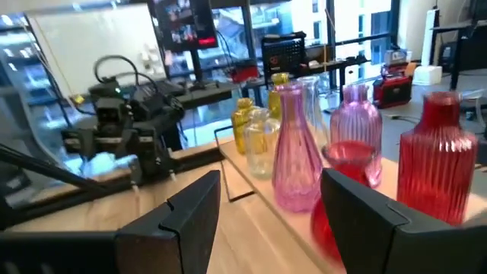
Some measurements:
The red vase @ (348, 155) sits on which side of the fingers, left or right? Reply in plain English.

For alignment with the red vase @ (348, 155), the direction of travel is right.

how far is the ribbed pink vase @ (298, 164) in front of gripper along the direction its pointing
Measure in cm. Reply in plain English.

Measured along the approach axis, the fingertips are short of the ribbed pink vase @ (298, 164) by 15.4 centimetres.

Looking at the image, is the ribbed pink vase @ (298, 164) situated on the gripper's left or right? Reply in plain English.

To reach the ribbed pink vase @ (298, 164), the hand has to go right.

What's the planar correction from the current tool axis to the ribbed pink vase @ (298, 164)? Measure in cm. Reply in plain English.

To line the gripper up with the ribbed pink vase @ (298, 164) in its own frame, it should move 4.6 centimetres right and 7.1 centimetres down.

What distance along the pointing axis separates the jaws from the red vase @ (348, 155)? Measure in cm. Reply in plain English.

Measured along the approach axis, the fingertips are short of the red vase @ (348, 155) by 8.9 centimetres.

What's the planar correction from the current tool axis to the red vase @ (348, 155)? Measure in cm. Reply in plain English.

The alignment correction needed for the red vase @ (348, 155) in the gripper's own frame is 7.2 centimetres right and 3.0 centimetres down.

